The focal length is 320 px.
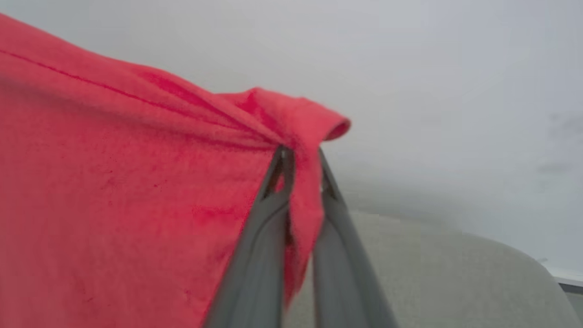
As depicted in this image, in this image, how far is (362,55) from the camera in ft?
1.321

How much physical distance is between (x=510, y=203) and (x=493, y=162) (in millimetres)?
110

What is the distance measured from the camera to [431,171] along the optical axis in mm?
522

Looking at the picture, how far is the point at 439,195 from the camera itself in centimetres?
55.7

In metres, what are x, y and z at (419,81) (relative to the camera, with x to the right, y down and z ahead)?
(0.173, -0.111, 0.416)

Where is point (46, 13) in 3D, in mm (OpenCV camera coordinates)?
(-358, -218, 432)

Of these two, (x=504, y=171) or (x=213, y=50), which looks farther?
(x=504, y=171)

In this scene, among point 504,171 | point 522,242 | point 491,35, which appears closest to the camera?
point 491,35

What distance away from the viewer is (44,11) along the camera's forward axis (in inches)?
16.92

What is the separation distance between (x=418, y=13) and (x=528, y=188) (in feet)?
1.183

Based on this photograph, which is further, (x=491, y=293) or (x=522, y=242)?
(x=522, y=242)

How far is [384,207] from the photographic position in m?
0.600

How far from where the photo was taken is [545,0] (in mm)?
324

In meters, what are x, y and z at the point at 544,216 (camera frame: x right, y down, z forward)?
(0.447, 0.093, 0.552)

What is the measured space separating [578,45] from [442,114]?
0.569ft

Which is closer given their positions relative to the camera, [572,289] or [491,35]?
[491,35]

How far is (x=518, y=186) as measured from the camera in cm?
51.5

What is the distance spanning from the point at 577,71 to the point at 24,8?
76.2cm

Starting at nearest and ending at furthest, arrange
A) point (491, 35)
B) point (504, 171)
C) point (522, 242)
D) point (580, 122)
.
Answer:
point (491, 35) < point (580, 122) < point (504, 171) < point (522, 242)

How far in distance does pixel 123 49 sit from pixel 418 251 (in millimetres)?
496

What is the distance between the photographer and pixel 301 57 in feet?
1.372

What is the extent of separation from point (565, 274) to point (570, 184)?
0.286 meters

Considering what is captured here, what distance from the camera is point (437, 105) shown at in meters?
0.437
